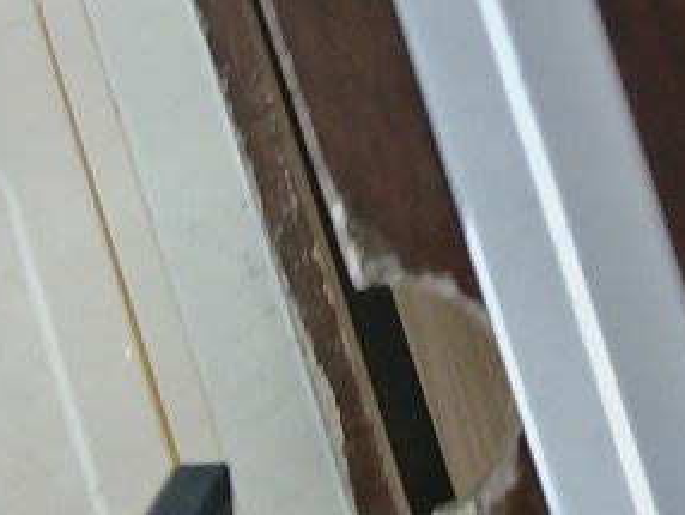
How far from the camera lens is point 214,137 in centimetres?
30.5

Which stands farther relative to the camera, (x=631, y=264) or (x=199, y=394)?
(x=199, y=394)

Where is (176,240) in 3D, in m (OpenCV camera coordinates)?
(-0.044, -0.005, 0.306)

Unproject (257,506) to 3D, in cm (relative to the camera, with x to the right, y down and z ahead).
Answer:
(-2.2, 6.5, 30.4)

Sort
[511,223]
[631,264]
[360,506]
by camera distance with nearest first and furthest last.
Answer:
[631,264]
[511,223]
[360,506]

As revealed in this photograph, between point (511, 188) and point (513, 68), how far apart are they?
0.03 metres

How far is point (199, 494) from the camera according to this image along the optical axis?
0.14m

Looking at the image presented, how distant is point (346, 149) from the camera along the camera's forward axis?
182 millimetres

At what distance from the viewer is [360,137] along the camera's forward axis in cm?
18.2

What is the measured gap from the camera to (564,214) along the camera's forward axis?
0.488 ft

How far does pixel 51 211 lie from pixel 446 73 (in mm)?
166

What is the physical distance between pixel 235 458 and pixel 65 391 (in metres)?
0.05

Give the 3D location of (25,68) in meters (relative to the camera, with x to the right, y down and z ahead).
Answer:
(-0.084, -0.051, 0.309)

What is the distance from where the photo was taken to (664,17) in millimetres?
189

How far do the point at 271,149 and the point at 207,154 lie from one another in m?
0.02

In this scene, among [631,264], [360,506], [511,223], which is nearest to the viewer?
[631,264]

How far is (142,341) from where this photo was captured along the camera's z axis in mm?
307

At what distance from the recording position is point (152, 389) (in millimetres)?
307

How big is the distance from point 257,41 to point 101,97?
44mm

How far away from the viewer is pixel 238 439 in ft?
1.00

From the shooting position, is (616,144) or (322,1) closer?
(616,144)

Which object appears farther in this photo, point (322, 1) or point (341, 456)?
point (341, 456)

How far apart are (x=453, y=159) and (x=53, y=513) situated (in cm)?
18.3
